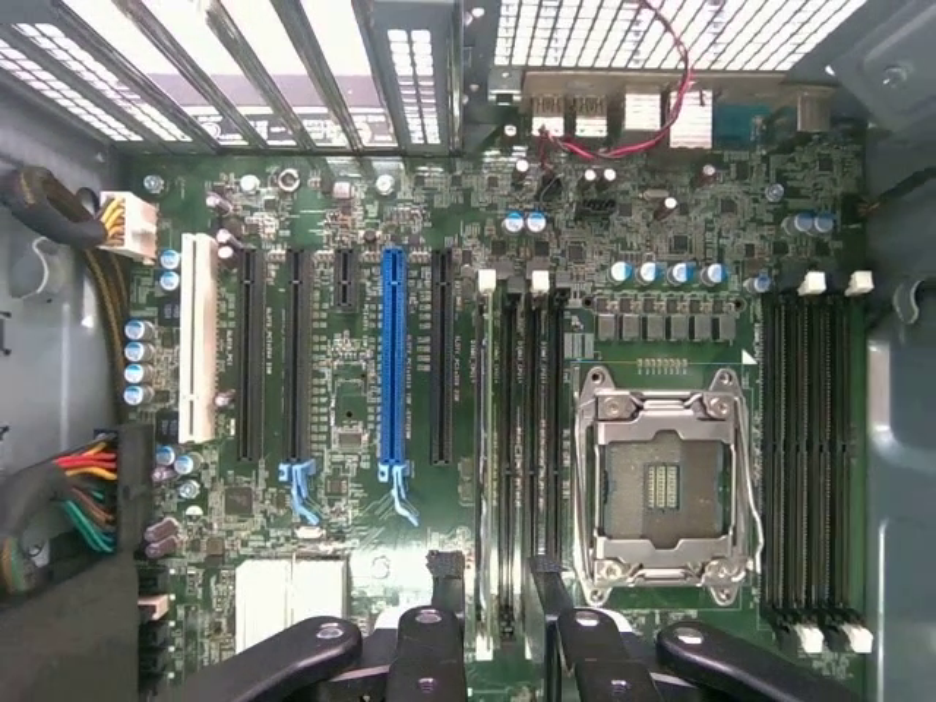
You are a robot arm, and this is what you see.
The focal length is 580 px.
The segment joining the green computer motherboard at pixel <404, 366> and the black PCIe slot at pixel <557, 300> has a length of 7 centimeters.
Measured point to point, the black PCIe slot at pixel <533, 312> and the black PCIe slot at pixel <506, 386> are 3 centimeters apart.
